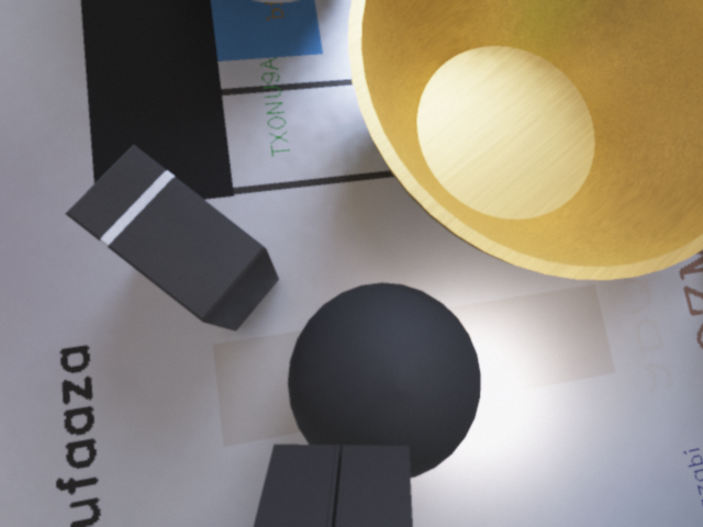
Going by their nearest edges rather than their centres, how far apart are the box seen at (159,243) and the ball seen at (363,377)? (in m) 0.022
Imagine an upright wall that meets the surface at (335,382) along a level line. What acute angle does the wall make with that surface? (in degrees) 53
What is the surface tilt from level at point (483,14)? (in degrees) 56
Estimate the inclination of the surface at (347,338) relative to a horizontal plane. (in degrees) 37
